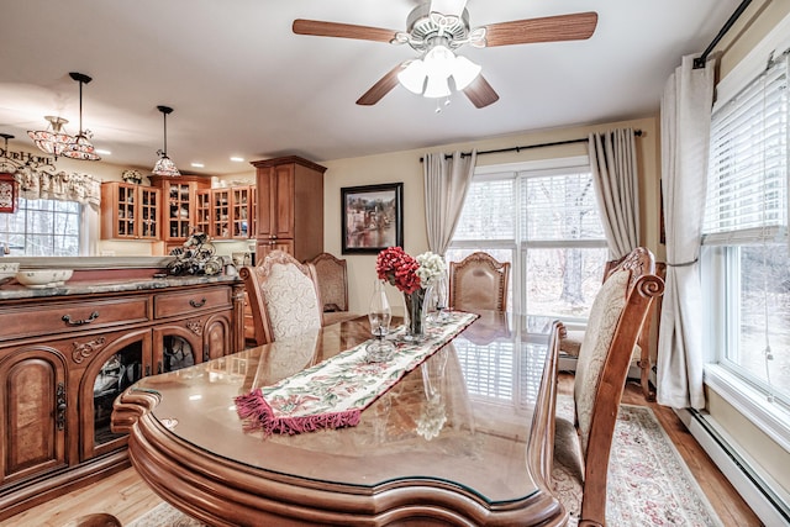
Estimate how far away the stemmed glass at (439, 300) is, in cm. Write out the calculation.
Edge pixels: (439, 276), (437, 321)
Real span ~ 25.3 cm
Span in pixels = sqrt((439 - 437)**2 + (321 - 276)**2) = 45 px
Focal length ~ 360 px
Distance from the camera = focal length * real span / span in pixels = 360 * 25.3 / 45 = 202.4 cm
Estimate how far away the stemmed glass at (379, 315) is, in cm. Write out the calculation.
Edge pixels: (380, 280), (379, 362)
Real span ~ 30.1 cm
Span in pixels = sqrt((380 - 379)**2 + (362 - 280)**2) = 82 px
Distance from the camera = focal length * real span / span in pixels = 360 * 30.1 / 82 = 132.1 cm
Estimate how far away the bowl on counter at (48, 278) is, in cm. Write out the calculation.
Edge pixels: (15, 277), (72, 276)
Real span ~ 25.3 cm
Span in pixels = sqrt((72 - 15)**2 + (277 - 276)**2) = 57 px
Distance from the camera = focal length * real span / span in pixels = 360 * 25.3 / 57 = 159.8 cm
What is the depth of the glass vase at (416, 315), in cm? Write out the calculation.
Edge pixels: (418, 288), (414, 342)
Real span ~ 23.3 cm
Span in pixels = sqrt((418 - 414)**2 + (342 - 288)**2) = 54 px
Distance from the camera = focal length * real span / span in pixels = 360 * 23.3 / 54 = 155.3 cm
